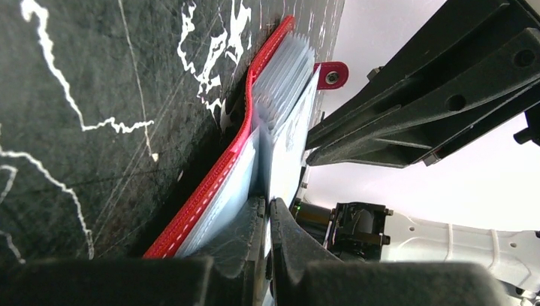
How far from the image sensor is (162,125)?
79 millimetres

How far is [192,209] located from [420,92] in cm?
15.6

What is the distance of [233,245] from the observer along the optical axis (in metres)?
0.087

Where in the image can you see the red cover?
(211, 187)

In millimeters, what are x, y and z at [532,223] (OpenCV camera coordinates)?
(599, 161, 723)

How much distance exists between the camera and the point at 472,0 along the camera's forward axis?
0.542 feet

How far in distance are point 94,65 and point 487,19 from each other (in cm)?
18.6

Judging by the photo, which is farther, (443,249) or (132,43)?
(443,249)

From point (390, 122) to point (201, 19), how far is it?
0.408ft

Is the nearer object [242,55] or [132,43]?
[132,43]

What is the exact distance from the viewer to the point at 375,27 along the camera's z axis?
573 millimetres

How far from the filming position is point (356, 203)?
501 millimetres

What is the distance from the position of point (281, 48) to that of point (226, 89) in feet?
0.163

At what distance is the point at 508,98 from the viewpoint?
0.166m

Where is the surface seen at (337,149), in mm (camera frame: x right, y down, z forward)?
(38, -2, 183)

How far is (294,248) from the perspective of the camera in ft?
0.278

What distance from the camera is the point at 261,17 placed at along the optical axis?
134mm

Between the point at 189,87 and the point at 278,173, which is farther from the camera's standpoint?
the point at 278,173
